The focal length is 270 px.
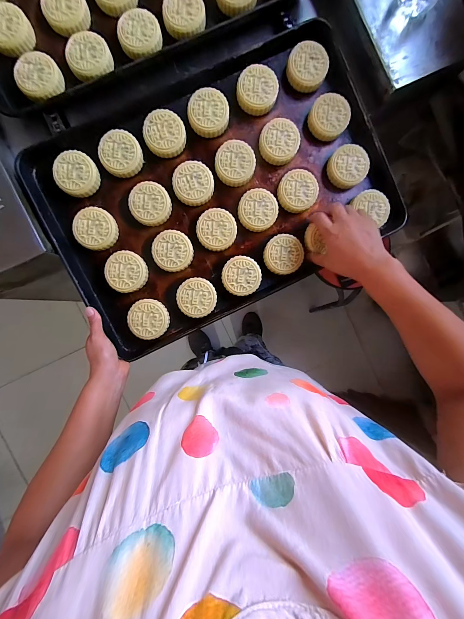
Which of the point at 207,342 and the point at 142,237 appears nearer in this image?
the point at 142,237

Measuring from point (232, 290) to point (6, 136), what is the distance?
0.503 meters

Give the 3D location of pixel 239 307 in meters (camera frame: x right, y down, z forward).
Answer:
(0.013, -0.003, 0.484)

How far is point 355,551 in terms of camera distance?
16.2 centimetres

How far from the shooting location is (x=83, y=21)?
460 millimetres

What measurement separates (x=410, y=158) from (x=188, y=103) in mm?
894

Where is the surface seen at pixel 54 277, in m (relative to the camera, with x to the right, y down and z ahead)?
(-0.440, -0.080, 0.661)

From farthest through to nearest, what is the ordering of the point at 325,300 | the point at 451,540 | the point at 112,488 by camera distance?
the point at 325,300 > the point at 112,488 > the point at 451,540

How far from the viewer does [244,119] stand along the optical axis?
0.493 meters

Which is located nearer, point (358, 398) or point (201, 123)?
point (201, 123)

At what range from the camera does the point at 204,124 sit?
468 millimetres

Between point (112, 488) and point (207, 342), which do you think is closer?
point (112, 488)

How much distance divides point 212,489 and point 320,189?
511 millimetres

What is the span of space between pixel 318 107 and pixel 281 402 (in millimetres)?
511

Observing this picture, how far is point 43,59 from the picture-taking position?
1.462 feet

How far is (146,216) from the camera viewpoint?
47.2cm

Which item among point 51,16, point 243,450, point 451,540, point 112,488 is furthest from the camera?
point 51,16

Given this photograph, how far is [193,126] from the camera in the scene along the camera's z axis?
1.564 feet

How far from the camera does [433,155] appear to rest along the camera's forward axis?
0.694 metres

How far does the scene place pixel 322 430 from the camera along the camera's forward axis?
0.754 ft

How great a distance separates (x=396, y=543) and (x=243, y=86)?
619 millimetres

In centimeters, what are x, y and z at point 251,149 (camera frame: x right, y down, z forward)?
(3.4, -28.5, 47.3)

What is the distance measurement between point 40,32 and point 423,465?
0.822 m
